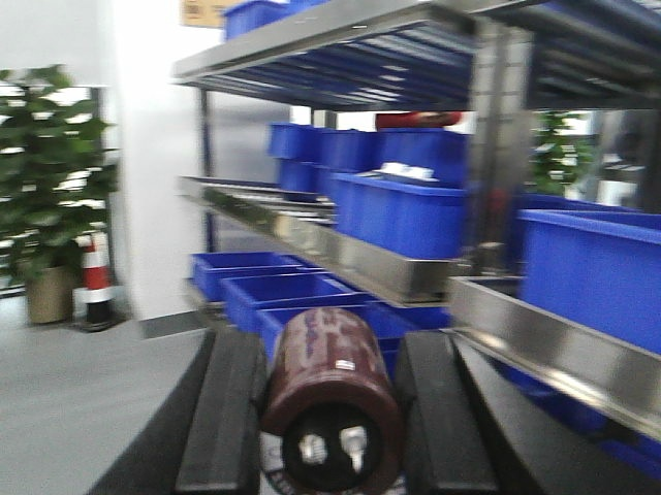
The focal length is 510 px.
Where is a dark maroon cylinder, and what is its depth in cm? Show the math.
Pixel: (328, 361)
Endpoints: (270, 384), (398, 411)
Span in pixels = sqrt((398 - 270)^2 + (411 - 384)^2) = 131 px
Physical span: about 2.6 cm
Distance = focal length * physical span / span in pixels = 510 * 2.6 / 131 = 10.1 cm
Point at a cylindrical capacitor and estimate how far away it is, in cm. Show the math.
Pixel: (334, 413)
Endpoints: (269, 397), (395, 403)
Span in pixels = sqrt((395 - 269)^2 + (403 - 397)^2) = 126 px
Physical span: about 2.5 cm
Distance = focal length * physical span / span in pixels = 510 * 2.5 / 126 = 10.1 cm
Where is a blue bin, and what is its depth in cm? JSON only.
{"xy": [593, 268], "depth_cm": 76.0}
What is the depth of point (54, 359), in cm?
277.7
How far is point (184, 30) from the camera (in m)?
2.655
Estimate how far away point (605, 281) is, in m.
0.742
